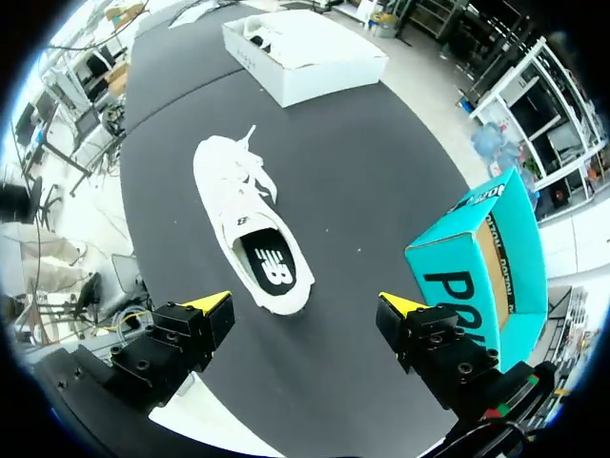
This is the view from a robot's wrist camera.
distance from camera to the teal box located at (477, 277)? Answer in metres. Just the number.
0.179
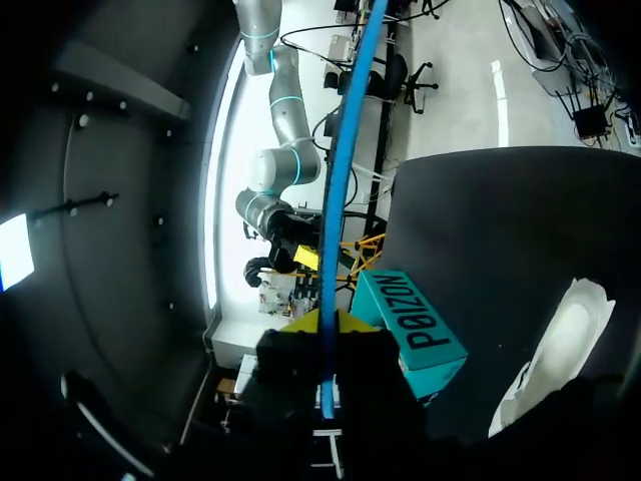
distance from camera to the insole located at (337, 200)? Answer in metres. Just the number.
0.077
